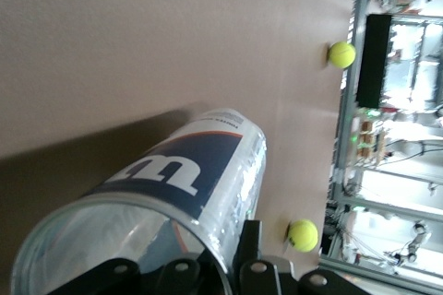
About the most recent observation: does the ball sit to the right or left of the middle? Right.
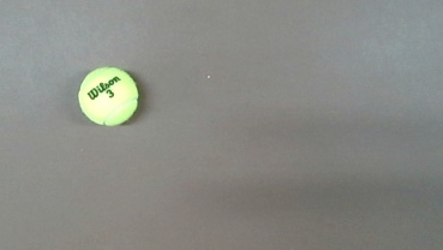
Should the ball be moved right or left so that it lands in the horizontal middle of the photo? Right.
